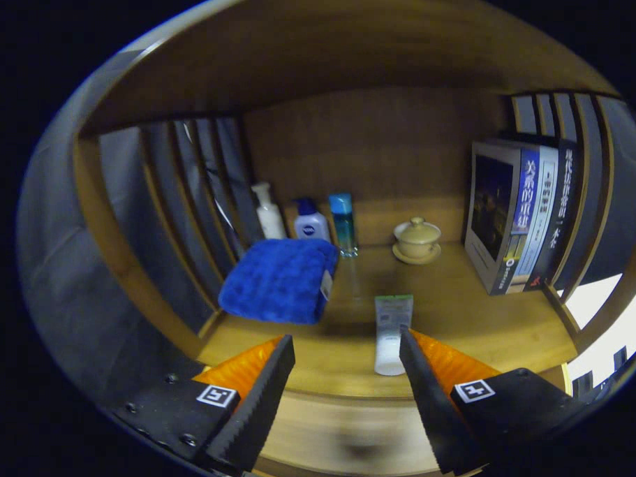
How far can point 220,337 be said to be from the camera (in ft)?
1.11

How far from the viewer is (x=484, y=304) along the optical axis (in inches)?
11.49

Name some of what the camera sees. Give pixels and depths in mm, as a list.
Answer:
- wooden countertop (488,323): 258 mm
- white pump bottle (269,213): 468 mm
- teal bottle (344,222): 445 mm

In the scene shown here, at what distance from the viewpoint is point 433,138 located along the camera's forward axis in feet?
1.15

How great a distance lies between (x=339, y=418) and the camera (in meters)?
0.20

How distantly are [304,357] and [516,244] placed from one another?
0.38m

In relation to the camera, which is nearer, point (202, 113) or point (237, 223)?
point (202, 113)

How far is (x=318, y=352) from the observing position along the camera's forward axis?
29.9 cm

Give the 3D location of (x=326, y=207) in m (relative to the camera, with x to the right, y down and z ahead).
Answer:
(0.017, -0.076, 0.487)

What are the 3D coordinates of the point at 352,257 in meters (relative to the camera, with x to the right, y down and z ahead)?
(0.074, 0.046, 0.486)

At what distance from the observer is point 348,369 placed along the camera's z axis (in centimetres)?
26.4

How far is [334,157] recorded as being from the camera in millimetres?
422

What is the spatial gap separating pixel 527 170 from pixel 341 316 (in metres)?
0.39

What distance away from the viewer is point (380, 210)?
0.46 meters

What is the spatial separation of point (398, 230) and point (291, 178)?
255mm

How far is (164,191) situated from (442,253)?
52.9 cm

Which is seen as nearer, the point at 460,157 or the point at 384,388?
the point at 384,388

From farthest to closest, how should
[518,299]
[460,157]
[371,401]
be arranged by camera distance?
1. [460,157]
2. [518,299]
3. [371,401]
